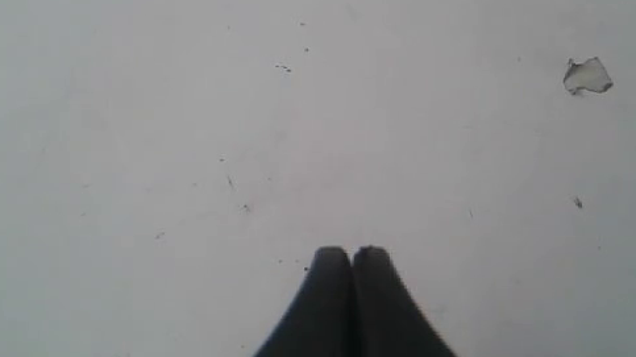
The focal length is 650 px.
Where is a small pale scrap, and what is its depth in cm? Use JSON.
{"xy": [587, 75], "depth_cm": 28.7}
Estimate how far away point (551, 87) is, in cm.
28.5
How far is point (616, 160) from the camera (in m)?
0.26
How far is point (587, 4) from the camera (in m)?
0.32
